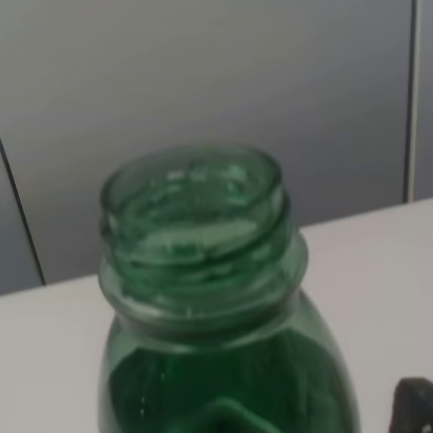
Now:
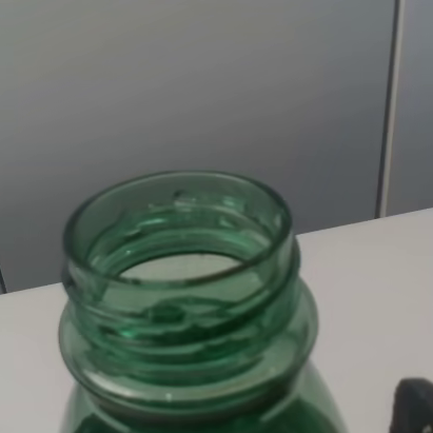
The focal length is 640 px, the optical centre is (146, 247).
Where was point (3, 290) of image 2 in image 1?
[42, 282]
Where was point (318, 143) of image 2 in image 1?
[342, 139]
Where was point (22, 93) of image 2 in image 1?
[57, 99]
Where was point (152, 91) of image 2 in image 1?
[179, 93]
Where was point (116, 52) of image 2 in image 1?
[144, 57]
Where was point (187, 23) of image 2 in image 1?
[210, 28]
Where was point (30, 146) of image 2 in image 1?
[65, 150]
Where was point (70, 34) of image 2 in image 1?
[100, 42]
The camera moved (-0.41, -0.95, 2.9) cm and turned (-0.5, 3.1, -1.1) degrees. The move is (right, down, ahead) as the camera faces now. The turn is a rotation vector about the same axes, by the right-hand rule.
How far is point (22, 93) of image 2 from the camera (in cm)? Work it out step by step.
Same point in image 1: (57, 99)
Lens distortion: small
With the camera's turn undone = (57, 99) rotated by (0.5, -3.1, 1.1) degrees = (24, 90)
Shift in y = 90 − 93 = -3 px, too small to triangulate
Estimated depth ≈ 53.6 cm
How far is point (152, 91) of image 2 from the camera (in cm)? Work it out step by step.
Same point in image 1: (179, 93)
Lens distortion: small
With the camera's turn undone = (179, 93) rotated by (0.5, -3.1, 1.1) degrees = (147, 88)
Shift in x = 147 − 152 = -5 px, too small to triangulate
Estimated depth ≈ 55.7 cm
